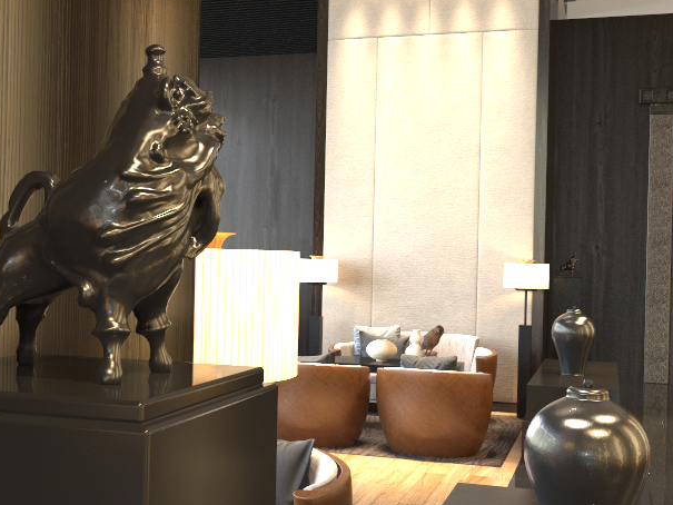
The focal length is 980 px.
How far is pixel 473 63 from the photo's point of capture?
8.95 m

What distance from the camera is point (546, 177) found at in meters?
8.82

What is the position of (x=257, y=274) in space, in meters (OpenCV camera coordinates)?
(-0.12, 0.03, 1.52)

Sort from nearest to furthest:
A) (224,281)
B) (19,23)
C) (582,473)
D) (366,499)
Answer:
(19,23)
(224,281)
(582,473)
(366,499)

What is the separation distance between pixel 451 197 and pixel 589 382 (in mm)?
6486

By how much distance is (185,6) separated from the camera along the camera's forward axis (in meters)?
1.31

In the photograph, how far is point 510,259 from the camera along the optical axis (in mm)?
8837

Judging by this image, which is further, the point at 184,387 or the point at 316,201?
the point at 316,201

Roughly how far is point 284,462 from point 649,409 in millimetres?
6445

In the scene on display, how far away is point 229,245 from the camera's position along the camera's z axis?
1275 cm

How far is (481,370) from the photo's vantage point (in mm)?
8101

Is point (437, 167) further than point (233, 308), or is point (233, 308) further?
point (437, 167)

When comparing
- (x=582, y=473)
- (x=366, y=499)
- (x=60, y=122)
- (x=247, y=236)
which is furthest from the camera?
(x=247, y=236)

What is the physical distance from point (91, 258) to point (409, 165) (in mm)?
8511

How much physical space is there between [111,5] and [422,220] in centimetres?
800

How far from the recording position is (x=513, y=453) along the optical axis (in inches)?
272

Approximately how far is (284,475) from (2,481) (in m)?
3.02

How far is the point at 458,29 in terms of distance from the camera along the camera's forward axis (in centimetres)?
899

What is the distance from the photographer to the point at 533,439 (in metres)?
2.52

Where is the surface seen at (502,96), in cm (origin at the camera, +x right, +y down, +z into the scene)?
(147, -139, 888)

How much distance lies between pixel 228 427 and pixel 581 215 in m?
11.3

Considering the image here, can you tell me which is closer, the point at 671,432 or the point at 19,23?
the point at 19,23

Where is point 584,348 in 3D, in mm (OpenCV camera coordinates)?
(1763, 687, 7145)
